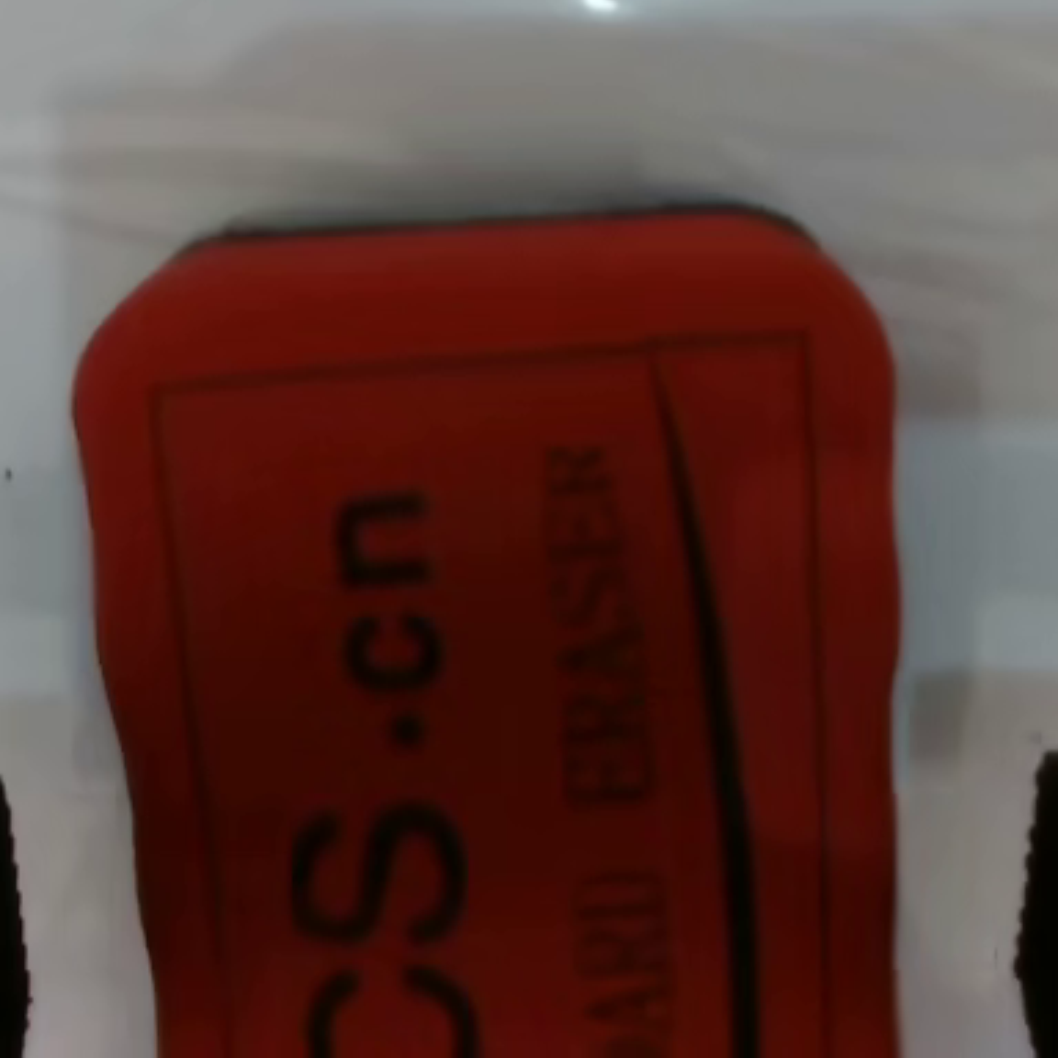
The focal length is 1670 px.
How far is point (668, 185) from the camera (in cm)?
13.4
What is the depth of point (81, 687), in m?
0.146
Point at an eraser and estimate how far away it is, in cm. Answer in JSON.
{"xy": [483, 646], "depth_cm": 11.8}
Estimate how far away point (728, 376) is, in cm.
11.5
